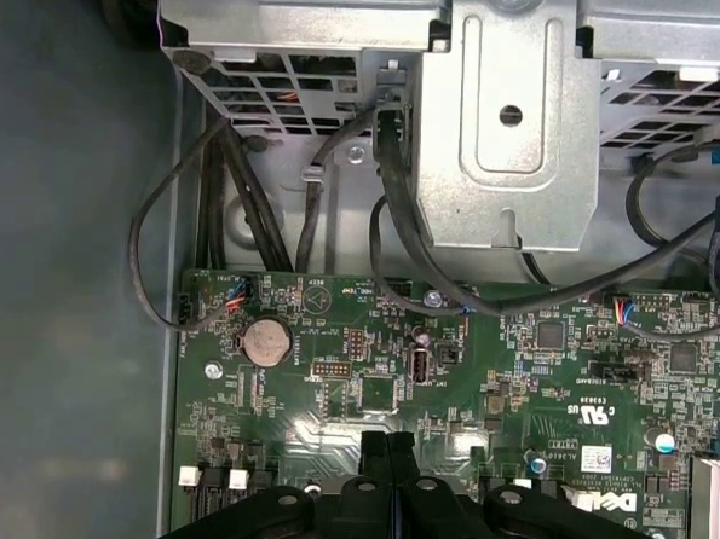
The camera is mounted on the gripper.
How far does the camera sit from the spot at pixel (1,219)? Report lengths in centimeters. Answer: About 10.8 centimeters
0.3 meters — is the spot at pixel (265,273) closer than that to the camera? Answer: Yes
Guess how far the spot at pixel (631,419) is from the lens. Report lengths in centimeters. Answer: About 20.7 centimeters
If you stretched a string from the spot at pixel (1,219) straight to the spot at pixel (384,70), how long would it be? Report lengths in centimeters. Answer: About 10.6 centimeters
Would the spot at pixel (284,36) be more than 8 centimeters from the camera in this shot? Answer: Yes
